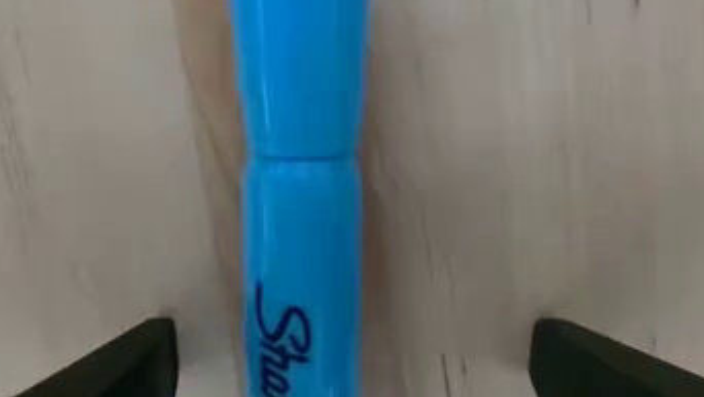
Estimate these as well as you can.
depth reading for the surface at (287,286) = 8.9 centimetres
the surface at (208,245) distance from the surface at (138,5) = 3.7 centimetres
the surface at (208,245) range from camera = 10.4 centimetres
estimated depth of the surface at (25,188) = 10.0 centimetres
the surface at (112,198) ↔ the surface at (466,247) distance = 5.6 centimetres
